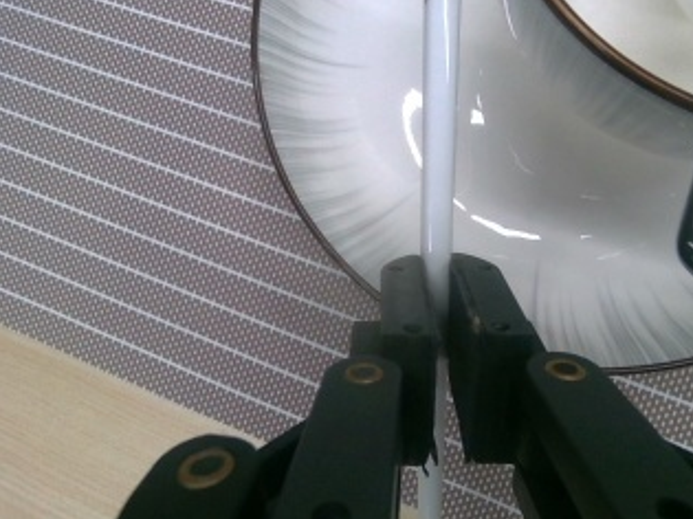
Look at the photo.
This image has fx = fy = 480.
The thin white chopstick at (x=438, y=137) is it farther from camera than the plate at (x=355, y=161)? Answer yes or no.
no
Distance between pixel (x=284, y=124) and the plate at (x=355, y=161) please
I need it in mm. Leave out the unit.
24
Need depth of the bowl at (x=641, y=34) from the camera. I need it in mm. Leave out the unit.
128
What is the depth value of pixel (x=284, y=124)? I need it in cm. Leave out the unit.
13.8
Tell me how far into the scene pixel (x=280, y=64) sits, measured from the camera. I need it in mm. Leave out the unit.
140
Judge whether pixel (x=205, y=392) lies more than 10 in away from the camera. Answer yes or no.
no
